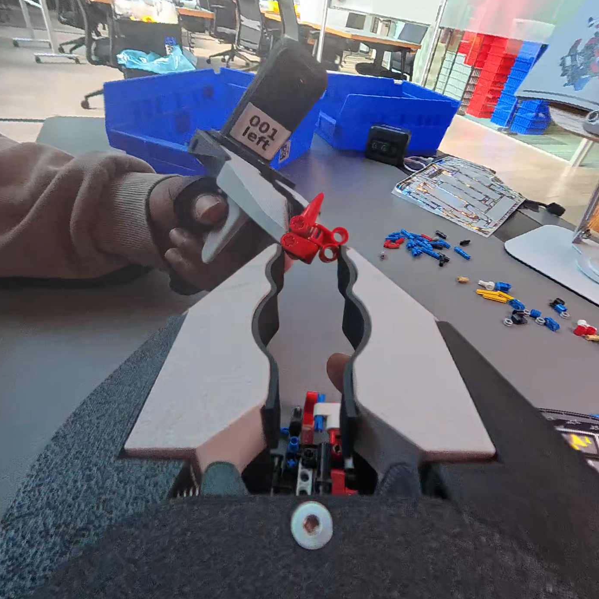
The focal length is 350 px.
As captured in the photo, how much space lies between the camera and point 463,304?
349 mm

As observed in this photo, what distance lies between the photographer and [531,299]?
0.368 m

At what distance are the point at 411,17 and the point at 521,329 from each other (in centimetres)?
327.2

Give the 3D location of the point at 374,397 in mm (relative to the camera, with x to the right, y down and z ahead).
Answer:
(16, 20, 73)

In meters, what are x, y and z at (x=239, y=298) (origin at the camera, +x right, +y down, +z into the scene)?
(-0.017, -0.001, 0.103)

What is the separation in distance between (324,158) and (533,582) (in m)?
0.653

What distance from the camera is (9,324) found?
10.74 inches

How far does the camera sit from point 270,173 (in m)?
0.244

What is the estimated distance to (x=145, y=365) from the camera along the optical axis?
0.271ft

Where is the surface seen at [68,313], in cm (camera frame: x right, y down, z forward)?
(-18.2, 0.9, 28.7)

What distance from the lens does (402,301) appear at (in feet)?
0.329

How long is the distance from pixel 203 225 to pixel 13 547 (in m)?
0.184

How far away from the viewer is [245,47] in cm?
414.0

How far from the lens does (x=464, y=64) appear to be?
179.55 inches

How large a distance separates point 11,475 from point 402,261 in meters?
0.365

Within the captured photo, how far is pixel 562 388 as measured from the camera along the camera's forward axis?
0.281m
